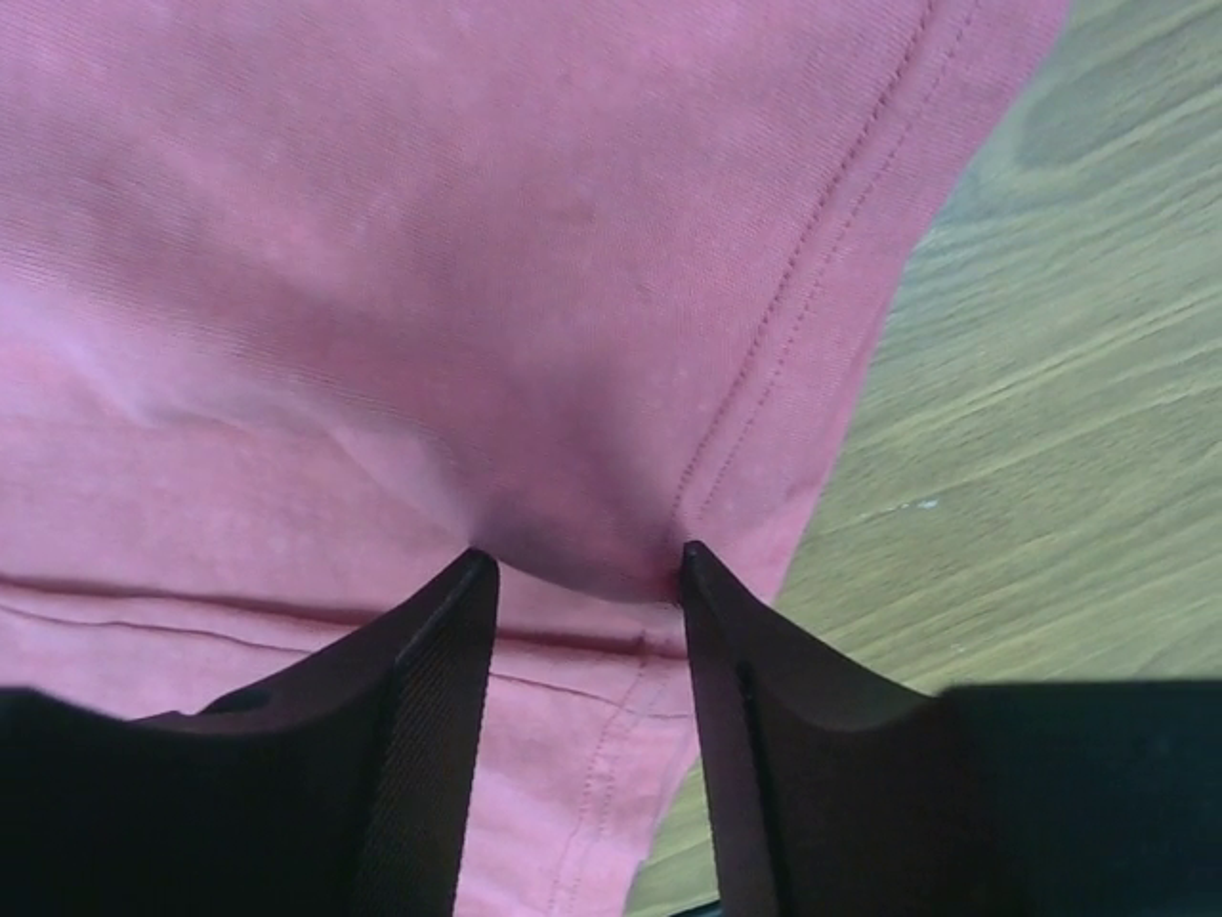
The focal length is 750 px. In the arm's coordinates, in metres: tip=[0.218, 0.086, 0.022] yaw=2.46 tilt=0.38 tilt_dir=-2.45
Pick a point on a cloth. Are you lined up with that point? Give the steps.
Cloth: pixel (384, 285)
Going straight down, the gripper lands at: (584, 550)
Gap right in the picture ≈ -0.031 m
Gap up in the picture ≈ 0.056 m
Picture right, in the arm's axes = (cos(yaw), sin(yaw)) = (cos(2.46), sin(2.46)) = (-0.777, 0.630)
Picture up, in the arm's axes = (-sin(yaw), cos(yaw)) = (-0.630, -0.777)
Move = gap right × picture right + gap up × picture up = -0.031 × (-0.777, 0.630) + 0.056 × (-0.630, -0.777) = (-0.011, -0.063) m
Goal = tip + move = (0.218, 0.086) + (-0.011, -0.063) = (0.207, 0.023) m
Length of the move = √((-0.011)² + (-0.063)²) = 0.064 m
Lined up (within 0.02 m)? 0.064 ≥ 0.02, so no
